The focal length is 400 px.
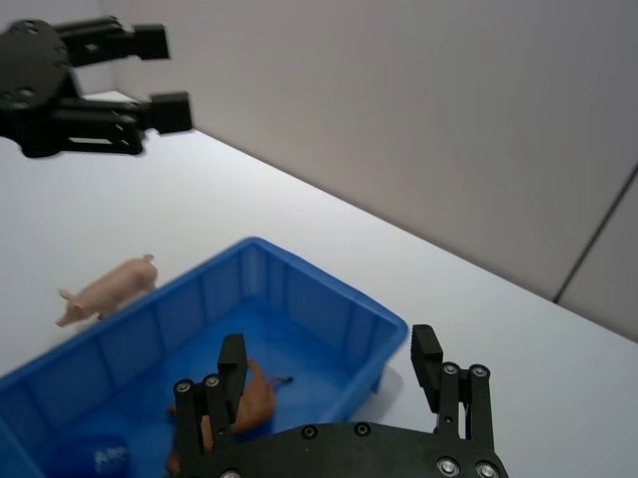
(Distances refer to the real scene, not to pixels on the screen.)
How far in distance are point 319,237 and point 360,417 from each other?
0.246m

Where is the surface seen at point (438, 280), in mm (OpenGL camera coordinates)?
(141, -49, -469)

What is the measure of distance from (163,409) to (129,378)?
3.9cm

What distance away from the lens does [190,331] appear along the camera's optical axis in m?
0.356

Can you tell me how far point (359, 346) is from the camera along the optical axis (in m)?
0.347

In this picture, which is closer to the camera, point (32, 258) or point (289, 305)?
point (289, 305)

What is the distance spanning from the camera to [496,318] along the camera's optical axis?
426mm

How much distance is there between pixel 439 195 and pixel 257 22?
0.358m

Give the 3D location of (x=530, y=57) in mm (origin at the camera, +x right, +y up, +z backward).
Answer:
(204, 174, -379)

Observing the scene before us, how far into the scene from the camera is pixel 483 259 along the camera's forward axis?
1.627 feet

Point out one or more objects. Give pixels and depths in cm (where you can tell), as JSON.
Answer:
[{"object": "pale pink pig-shaped doll", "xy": [103, 291], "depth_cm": 35.2}, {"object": "orange-brown animal-shaped doll", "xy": [249, 400]}, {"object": "bright blue rectangular plastic box", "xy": [328, 299], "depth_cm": 34.7}, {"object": "plain white bench", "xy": [197, 198], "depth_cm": 56.4}]

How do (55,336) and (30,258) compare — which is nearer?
(55,336)

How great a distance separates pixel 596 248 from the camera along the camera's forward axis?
0.408 m

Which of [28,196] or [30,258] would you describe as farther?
[28,196]

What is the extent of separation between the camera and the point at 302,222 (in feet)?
1.766

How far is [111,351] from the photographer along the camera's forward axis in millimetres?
292

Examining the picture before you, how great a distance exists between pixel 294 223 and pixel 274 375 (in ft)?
0.779

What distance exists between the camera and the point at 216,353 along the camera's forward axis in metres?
0.353
